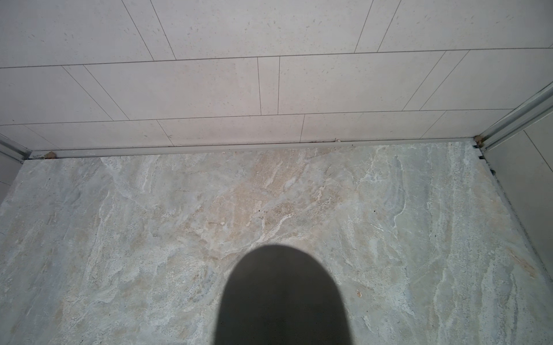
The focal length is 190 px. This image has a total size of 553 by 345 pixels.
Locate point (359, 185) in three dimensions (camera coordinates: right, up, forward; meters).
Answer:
(0.207, -0.004, 0.436)

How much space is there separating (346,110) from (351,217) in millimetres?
217

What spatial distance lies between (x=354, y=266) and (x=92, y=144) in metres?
0.68

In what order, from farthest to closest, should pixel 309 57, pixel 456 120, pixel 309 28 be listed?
pixel 456 120, pixel 309 57, pixel 309 28

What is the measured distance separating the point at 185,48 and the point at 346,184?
1.281 feet

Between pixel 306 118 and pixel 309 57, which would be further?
pixel 306 118

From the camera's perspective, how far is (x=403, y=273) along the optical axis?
363 millimetres

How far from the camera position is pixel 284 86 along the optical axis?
0.37 meters

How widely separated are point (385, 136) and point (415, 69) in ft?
0.59

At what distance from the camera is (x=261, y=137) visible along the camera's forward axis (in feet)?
1.62

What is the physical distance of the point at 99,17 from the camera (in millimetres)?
271

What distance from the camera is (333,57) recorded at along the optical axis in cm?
32.3

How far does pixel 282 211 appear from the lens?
416mm

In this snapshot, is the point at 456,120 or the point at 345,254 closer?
the point at 345,254

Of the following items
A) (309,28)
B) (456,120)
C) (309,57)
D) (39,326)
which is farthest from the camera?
(456,120)

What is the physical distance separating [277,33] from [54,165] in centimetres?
59.5

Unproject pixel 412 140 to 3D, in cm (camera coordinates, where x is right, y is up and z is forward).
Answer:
(36.9, 10.3, 49.6)

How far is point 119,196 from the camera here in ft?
1.44

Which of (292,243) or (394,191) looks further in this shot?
(394,191)

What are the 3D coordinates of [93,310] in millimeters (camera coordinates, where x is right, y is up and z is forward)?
(-317, -215, 351)

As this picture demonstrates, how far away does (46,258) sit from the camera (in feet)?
1.28

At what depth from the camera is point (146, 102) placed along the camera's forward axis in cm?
39.5

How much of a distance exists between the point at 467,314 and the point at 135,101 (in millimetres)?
720
